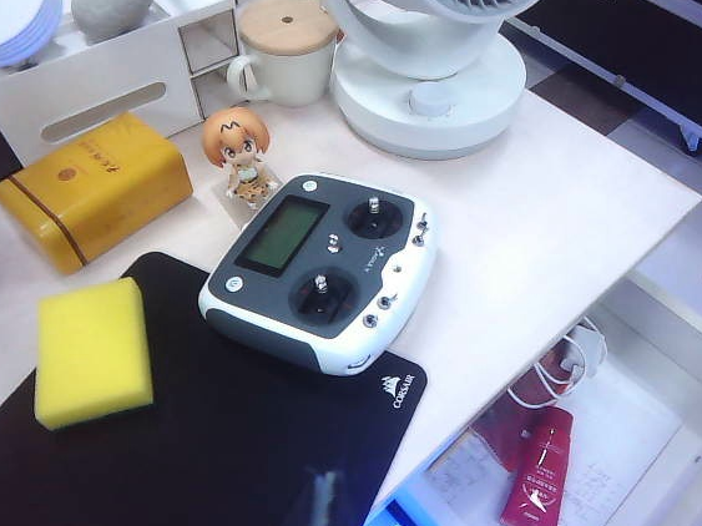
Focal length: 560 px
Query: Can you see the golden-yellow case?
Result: yes
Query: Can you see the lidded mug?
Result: yes
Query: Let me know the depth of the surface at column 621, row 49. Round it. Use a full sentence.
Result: The surface at column 621, row 49 sits 168 cm from the camera.
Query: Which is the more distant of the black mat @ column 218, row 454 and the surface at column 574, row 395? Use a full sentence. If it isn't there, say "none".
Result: Comparing the surface at column 574, row 395 and the black mat @ column 218, row 454, the more distant object is the surface at column 574, row 395.
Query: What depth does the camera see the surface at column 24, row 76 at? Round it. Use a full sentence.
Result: The distance from the camera to the surface at column 24, row 76 comes out to 47 cm.
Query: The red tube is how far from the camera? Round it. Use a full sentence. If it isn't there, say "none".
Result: From where the picture was taken, the red tube is about 53 cm away.
